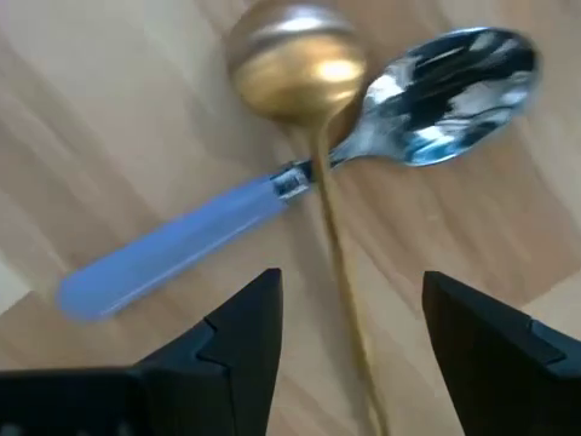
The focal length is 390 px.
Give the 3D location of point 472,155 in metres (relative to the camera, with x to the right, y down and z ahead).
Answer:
(0.062, -0.021, 0.129)

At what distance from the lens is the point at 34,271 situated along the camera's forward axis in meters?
0.15

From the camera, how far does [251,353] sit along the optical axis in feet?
0.23

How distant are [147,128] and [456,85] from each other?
9.9cm

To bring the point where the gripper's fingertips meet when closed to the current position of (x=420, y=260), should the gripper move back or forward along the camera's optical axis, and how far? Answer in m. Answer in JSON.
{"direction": "forward", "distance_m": 0.030}

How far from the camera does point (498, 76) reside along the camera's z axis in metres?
0.11

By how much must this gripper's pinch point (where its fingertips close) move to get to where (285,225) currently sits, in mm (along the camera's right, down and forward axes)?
(-22, -16, 30)

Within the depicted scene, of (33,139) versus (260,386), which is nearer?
(260,386)

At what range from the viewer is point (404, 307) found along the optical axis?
14.2 cm

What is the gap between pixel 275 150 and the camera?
5.23 inches

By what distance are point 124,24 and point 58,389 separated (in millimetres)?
123

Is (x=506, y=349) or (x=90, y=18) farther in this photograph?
(x=90, y=18)

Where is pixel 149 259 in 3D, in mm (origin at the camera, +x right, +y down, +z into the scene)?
(-47, 14, 138)

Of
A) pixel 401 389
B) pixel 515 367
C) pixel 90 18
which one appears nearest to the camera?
pixel 515 367

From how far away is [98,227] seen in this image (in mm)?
143

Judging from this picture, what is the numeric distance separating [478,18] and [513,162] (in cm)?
4.8

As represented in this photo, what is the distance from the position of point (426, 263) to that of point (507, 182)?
4.0 cm

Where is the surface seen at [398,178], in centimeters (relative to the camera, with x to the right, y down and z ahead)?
(3.7, -1.3, 13.2)

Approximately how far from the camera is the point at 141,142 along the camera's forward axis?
13.5 centimetres

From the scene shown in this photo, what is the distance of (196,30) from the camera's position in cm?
12.6

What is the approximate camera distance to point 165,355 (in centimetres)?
6.2

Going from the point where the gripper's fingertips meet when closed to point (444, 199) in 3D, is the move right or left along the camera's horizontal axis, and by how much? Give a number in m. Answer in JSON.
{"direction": "right", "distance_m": 0.033}

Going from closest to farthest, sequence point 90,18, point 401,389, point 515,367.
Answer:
1. point 515,367
2. point 90,18
3. point 401,389

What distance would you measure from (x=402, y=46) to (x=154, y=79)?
8.0 centimetres

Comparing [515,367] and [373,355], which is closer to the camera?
[515,367]

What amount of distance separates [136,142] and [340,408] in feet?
0.41

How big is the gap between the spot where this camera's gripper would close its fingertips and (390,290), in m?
0.04
